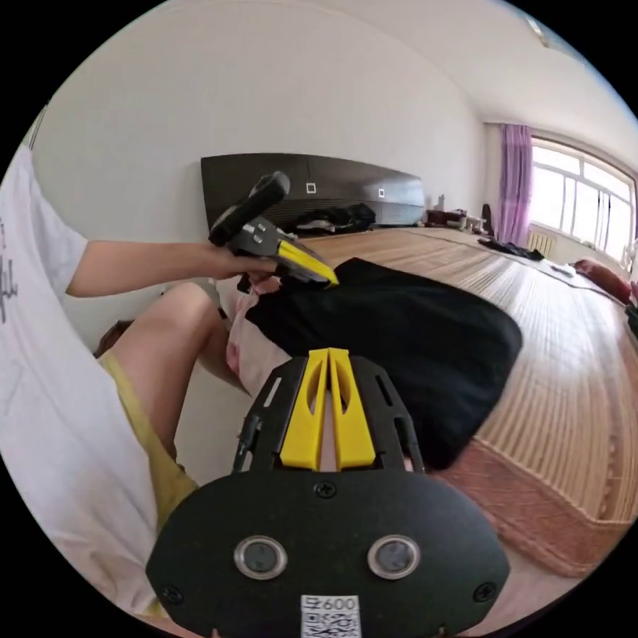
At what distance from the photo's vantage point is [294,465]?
5.5 centimetres

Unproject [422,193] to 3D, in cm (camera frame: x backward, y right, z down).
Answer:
(-235.7, 144.8, -180.8)

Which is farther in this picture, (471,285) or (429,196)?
(429,196)

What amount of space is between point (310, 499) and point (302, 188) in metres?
1.96

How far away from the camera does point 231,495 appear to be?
3.9 centimetres

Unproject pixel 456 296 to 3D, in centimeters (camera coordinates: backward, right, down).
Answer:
(-30.8, 24.2, -4.3)

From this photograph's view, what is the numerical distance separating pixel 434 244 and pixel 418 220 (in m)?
1.80

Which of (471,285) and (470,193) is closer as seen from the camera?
(471,285)

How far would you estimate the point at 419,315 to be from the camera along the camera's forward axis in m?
0.29

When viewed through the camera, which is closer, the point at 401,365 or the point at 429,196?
the point at 401,365

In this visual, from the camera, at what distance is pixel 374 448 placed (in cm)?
5.8

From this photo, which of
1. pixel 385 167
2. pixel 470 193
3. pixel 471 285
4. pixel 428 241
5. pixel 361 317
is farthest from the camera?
pixel 470 193

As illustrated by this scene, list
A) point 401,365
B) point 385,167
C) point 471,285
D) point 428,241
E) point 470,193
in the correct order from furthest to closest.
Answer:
point 470,193
point 385,167
point 428,241
point 471,285
point 401,365

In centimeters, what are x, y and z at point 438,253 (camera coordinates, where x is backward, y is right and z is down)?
(-88.3, 59.4, -33.5)

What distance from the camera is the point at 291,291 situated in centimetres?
41.6

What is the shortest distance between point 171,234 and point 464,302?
5.924ft

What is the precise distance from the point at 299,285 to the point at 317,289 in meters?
0.04

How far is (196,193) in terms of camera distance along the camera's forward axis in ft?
4.05

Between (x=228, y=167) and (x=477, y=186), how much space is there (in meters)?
4.86

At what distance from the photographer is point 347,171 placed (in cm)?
172.4

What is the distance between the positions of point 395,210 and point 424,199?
29.84 inches

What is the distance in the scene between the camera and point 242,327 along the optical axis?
1.326 ft

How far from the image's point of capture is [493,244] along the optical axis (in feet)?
3.67
